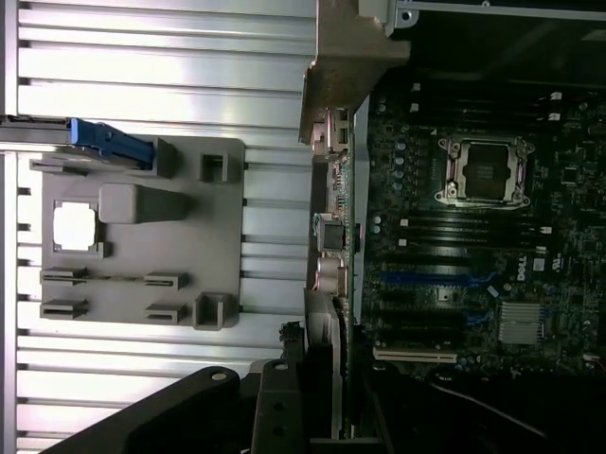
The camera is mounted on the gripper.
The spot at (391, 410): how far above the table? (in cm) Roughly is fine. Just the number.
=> 32
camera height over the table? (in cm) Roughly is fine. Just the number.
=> 41
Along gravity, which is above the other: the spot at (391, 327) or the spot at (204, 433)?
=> spot at (204, 433)
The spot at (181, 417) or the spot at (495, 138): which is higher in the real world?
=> spot at (181, 417)
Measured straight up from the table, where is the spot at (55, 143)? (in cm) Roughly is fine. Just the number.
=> 15
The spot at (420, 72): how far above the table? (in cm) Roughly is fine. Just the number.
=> 3
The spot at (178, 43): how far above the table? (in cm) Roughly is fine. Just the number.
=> 0
